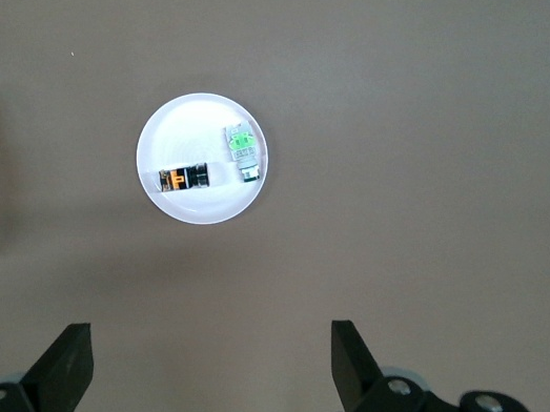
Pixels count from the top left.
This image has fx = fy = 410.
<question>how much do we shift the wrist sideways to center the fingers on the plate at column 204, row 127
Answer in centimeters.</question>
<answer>Left 3.3 centimeters.</answer>
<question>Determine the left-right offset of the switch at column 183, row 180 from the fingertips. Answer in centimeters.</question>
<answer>Left 6.3 centimeters.</answer>
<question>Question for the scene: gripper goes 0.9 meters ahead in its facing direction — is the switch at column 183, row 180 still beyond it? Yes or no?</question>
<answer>No.</answer>
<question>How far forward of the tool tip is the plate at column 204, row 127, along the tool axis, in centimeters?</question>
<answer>42.9 centimeters.</answer>
